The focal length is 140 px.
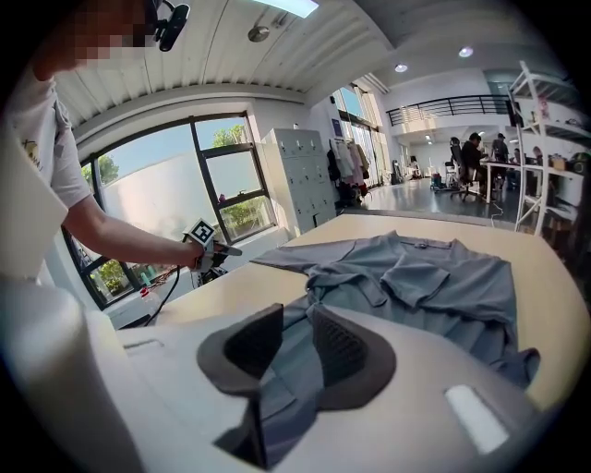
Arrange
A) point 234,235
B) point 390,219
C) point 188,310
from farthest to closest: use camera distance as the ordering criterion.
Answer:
point 234,235
point 390,219
point 188,310

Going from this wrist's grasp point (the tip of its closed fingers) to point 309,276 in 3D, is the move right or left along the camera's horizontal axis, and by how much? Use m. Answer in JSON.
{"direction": "right", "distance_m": 0.038}

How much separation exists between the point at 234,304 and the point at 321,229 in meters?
0.502

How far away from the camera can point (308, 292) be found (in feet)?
0.863

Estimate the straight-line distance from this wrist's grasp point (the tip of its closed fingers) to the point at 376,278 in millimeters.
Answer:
241

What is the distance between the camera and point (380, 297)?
22.2 centimetres

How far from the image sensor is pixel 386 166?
4888 mm

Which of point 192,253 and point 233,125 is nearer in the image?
point 192,253

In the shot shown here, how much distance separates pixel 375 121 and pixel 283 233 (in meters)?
6.264

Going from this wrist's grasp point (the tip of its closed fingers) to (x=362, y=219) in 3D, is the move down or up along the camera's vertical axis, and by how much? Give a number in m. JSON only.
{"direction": "up", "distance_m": 0.144}

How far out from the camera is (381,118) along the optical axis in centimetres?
423.5

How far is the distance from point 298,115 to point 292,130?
95.8 cm

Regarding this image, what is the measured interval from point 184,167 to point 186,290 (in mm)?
1784

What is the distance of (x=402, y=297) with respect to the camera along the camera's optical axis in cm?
19.4

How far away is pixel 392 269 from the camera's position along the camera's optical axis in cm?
24.7

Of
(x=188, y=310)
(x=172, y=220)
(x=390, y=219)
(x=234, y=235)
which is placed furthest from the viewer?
(x=234, y=235)

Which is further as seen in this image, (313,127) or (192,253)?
(313,127)

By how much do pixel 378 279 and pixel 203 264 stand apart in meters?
0.479

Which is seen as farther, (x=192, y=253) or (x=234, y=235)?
(x=234, y=235)

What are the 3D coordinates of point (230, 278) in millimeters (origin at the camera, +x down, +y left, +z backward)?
(144, 232, -446)

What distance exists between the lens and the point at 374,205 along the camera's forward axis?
2.768 meters

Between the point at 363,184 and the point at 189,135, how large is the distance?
3.590 metres

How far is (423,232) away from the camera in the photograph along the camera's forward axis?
39.2 centimetres

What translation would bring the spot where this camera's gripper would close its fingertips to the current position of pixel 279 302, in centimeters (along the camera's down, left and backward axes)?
(9.5, 3.3, -19.0)

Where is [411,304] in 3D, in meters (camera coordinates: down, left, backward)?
(0.108, -0.183, -0.173)

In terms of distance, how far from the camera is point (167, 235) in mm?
1617

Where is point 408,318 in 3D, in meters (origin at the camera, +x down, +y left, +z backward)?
(0.128, -0.176, -0.166)
